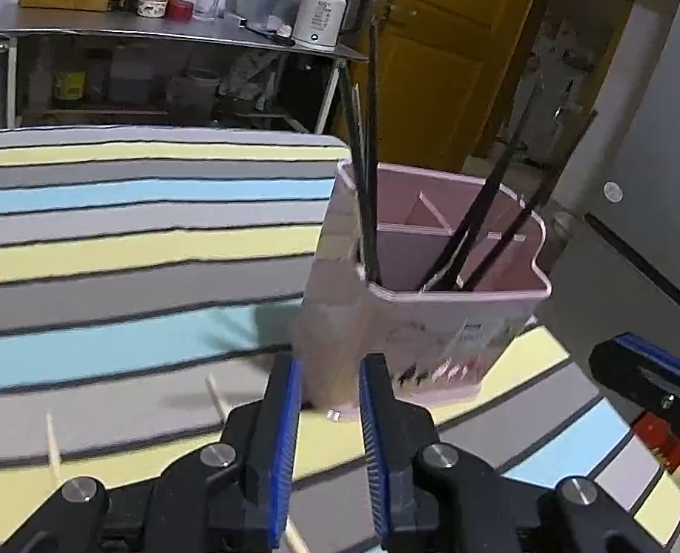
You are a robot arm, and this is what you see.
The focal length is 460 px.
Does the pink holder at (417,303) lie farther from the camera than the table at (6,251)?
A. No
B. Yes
A
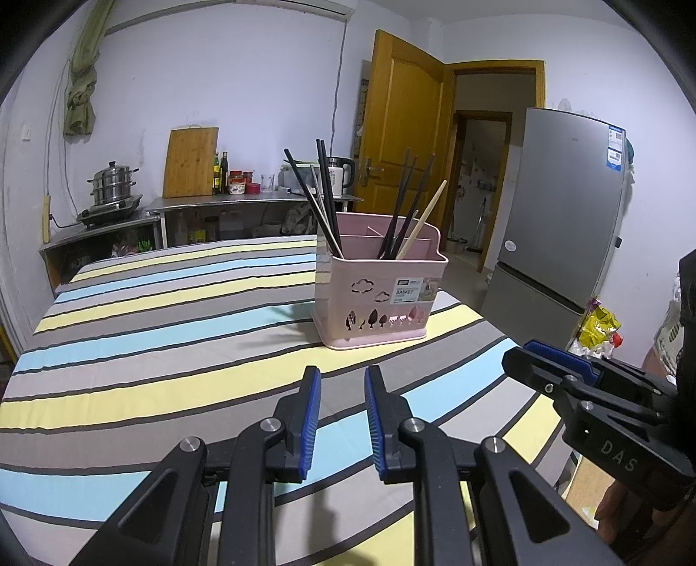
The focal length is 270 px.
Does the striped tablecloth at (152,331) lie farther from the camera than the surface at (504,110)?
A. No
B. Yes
A
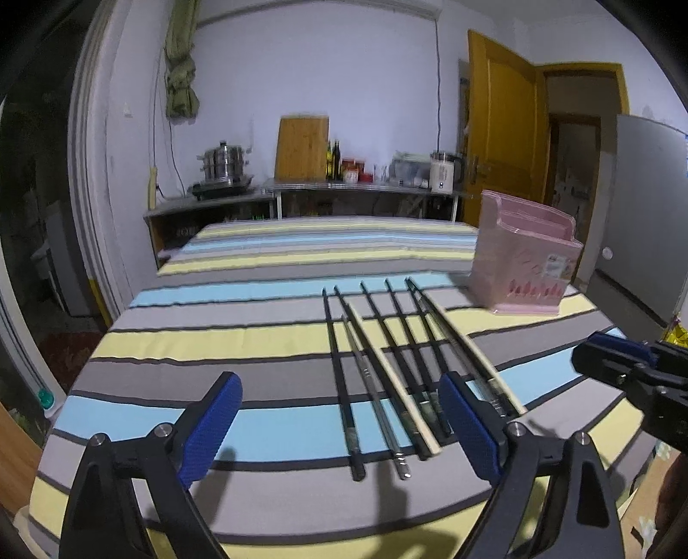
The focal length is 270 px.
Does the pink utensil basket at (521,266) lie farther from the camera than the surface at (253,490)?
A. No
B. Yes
B
